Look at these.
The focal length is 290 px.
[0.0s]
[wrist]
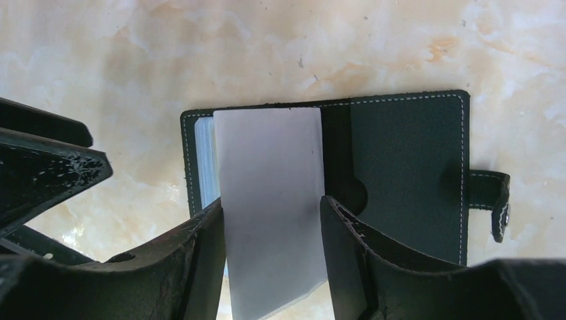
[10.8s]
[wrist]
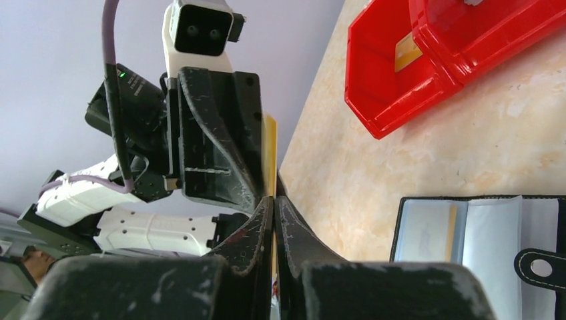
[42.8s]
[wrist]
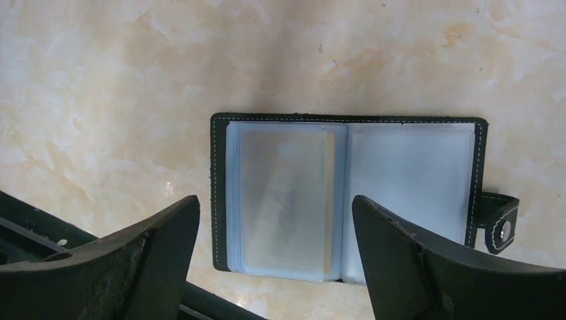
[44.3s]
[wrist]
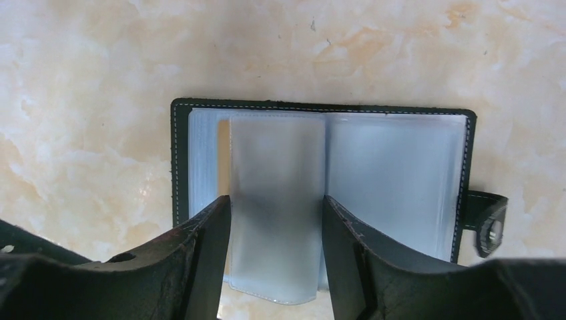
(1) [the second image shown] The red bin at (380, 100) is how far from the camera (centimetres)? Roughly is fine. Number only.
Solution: 38
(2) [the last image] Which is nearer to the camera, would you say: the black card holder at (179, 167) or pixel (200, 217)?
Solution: pixel (200, 217)
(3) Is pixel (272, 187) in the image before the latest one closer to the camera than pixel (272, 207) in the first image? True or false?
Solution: False.
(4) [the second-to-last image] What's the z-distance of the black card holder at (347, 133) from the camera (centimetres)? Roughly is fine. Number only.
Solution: 16
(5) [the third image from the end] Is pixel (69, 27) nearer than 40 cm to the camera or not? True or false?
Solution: False.
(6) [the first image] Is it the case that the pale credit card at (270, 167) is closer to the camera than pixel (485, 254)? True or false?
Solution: True.
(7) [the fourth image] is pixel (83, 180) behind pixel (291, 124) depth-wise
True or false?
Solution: True.
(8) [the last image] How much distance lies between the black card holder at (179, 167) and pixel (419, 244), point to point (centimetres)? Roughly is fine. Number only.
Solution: 13
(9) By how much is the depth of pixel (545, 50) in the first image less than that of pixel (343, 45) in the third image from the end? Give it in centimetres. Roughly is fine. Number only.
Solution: 50
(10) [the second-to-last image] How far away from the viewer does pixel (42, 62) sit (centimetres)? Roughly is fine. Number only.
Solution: 20
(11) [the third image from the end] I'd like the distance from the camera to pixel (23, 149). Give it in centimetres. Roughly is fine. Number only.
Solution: 67
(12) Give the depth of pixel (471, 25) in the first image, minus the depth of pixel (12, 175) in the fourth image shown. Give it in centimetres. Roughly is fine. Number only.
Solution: -3
